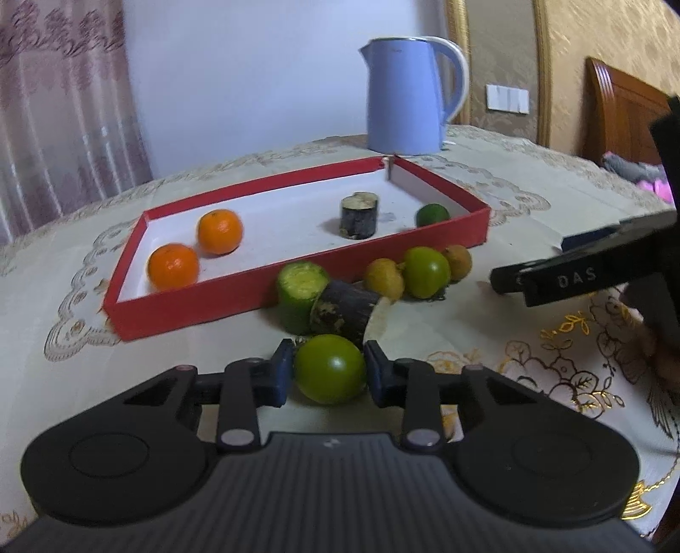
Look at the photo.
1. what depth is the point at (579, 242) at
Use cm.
21.8 centimeters
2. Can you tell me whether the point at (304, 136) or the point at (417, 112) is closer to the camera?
the point at (417, 112)
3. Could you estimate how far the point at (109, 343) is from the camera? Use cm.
18.8 centimeters
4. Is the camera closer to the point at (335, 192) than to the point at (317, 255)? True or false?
false
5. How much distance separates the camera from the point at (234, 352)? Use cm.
18.1 centimeters
